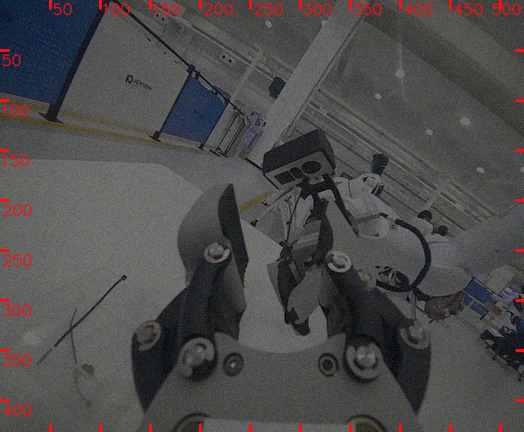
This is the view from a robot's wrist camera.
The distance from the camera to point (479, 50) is 2892 millimetres.
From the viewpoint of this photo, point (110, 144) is 2331 millimetres away.
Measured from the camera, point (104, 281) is 294 millimetres away.
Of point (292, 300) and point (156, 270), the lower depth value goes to point (292, 300).
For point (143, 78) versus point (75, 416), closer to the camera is point (75, 416).
